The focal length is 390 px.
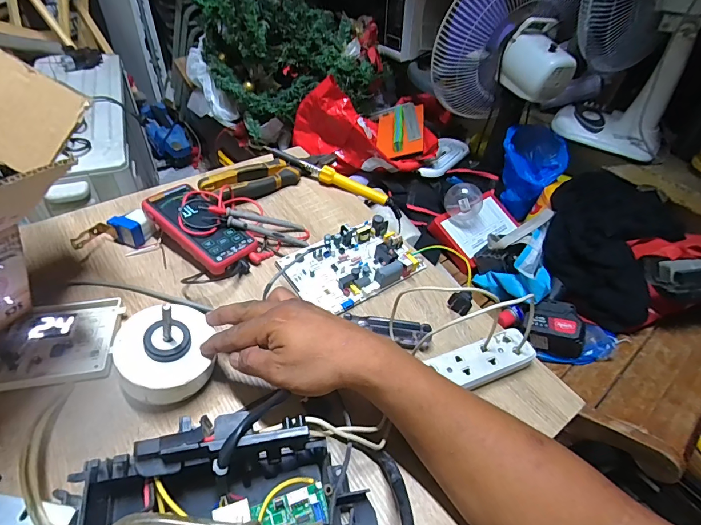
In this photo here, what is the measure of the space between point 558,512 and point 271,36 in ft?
3.85

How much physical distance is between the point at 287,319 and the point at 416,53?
3.843 ft

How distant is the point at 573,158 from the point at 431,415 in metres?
0.94

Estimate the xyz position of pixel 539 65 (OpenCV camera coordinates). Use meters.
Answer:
(0.415, -0.434, 0.861)

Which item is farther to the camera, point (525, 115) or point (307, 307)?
point (525, 115)

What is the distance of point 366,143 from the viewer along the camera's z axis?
3.420 feet

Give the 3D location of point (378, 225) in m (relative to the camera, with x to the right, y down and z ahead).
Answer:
(0.040, -0.054, 0.568)

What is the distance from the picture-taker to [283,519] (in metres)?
0.29

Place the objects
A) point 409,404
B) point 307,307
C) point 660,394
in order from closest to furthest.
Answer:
1. point 409,404
2. point 307,307
3. point 660,394

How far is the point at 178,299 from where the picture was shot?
47.4 centimetres

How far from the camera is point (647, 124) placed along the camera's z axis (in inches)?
36.16

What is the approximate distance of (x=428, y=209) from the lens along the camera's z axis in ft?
3.56

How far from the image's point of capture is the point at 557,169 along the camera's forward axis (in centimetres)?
101.4

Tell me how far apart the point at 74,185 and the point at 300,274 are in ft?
2.50

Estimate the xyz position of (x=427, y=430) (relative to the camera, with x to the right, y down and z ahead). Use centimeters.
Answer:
(6.2, 13.6, 31.8)

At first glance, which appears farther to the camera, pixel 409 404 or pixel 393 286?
pixel 393 286

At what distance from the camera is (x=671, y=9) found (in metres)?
0.78

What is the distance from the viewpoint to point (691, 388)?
0.70 m

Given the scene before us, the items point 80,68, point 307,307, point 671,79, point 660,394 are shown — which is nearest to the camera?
point 307,307

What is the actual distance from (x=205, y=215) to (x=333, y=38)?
35.30 inches

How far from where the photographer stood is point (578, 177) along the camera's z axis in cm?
98.6

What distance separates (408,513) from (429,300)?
258 mm

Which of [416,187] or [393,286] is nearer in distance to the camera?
[393,286]
